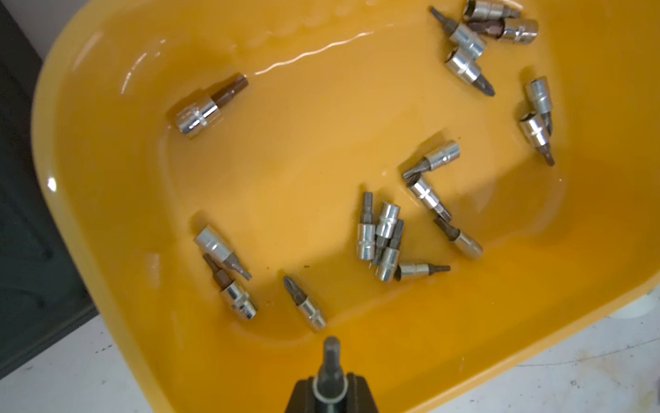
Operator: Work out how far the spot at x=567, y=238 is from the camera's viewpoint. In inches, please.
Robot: 7.1
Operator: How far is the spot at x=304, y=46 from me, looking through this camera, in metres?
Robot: 0.156
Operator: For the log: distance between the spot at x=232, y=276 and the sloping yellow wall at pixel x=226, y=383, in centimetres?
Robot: 4.8
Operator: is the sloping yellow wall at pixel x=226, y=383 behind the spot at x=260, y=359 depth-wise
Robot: Nope
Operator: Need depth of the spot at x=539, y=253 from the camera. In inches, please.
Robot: 7.0
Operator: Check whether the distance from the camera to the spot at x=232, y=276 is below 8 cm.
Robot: Nope
